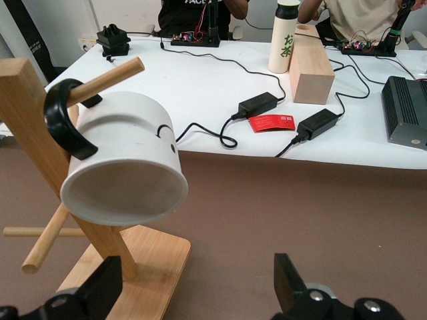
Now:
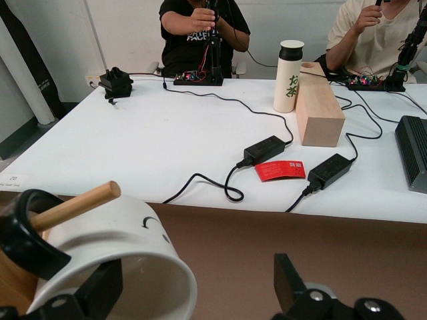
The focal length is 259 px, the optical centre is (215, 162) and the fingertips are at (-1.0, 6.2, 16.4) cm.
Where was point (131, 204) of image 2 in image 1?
[150, 107]
